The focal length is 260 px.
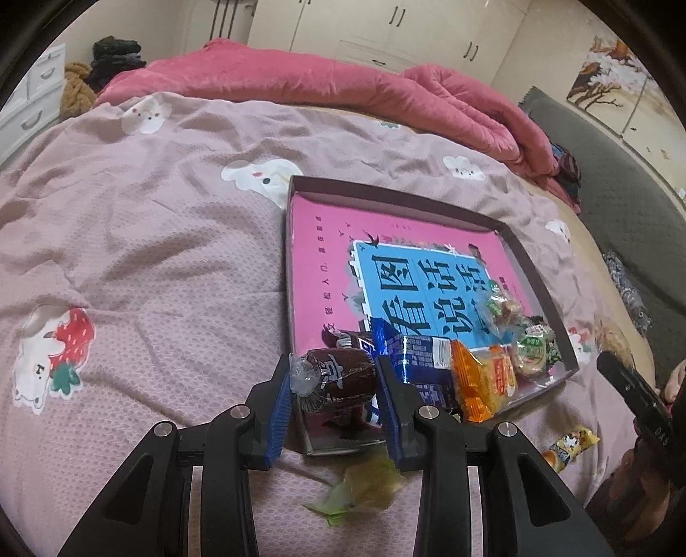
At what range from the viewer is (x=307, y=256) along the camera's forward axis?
214 mm

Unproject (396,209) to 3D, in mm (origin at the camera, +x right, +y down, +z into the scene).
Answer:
(67, -94, 282)

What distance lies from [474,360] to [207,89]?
60.5 centimetres

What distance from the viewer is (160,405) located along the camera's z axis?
114 mm

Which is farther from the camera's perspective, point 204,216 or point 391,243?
point 391,243

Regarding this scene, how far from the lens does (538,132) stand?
0.679 m

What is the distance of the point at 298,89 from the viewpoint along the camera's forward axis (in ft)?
1.482

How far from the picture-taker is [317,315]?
0.616 feet

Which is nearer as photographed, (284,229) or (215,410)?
(215,410)

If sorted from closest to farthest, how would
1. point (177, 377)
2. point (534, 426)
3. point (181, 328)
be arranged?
point (177, 377) < point (181, 328) < point (534, 426)

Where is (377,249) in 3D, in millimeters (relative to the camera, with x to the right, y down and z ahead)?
(37, -41, 246)

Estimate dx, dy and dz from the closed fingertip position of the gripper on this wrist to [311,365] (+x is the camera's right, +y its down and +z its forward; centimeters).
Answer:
(-1.0, -0.5, -2.3)

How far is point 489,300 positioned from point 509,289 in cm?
9.5

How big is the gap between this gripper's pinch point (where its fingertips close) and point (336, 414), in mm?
31

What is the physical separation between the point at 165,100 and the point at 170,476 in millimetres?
478

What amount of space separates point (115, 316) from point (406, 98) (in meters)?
0.747

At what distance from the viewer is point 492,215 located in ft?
1.163

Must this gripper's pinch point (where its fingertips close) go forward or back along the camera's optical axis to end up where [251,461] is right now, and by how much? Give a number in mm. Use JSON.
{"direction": "back", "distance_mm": 67}

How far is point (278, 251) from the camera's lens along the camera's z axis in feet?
0.666

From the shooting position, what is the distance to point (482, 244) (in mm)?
309

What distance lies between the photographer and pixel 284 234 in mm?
214

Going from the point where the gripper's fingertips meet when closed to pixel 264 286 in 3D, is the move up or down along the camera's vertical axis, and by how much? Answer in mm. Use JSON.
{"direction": "up", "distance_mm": 40}

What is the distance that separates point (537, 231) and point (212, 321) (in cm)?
53.6

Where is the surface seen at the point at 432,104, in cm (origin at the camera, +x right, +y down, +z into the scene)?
(26.5, -52.5, 56.4)

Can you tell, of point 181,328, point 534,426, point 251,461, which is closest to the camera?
point 251,461

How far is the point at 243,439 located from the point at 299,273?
0.147m

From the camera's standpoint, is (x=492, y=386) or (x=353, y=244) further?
(x=353, y=244)
